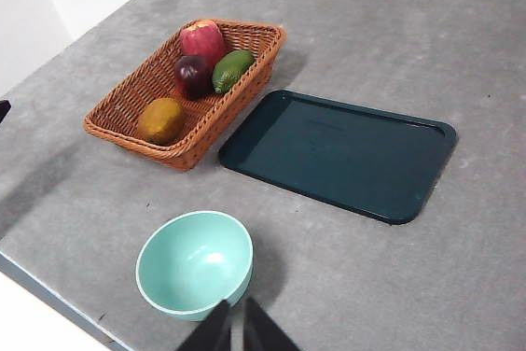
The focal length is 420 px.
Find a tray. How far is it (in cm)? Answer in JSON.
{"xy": [110, 121], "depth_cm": 62.1}
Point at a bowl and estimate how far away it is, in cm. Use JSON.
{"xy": [195, 261], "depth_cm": 45.6}
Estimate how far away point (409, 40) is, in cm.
64.4
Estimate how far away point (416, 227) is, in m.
0.44
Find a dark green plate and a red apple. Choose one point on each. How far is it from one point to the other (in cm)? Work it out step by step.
Dark green plate: at (369, 161), depth ~ 50.9 cm
Red apple: at (201, 39), depth ~ 64.5 cm
Difference across the image ~ 29.4 cm
Depth difference = 64.5 - 50.9 = 13.6 cm
Total distance = sqrt(difference across the image**2 + depth difference**2) = sqrt(29.4**2 + 13.6**2) = 32.4 cm
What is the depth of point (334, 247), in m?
0.45
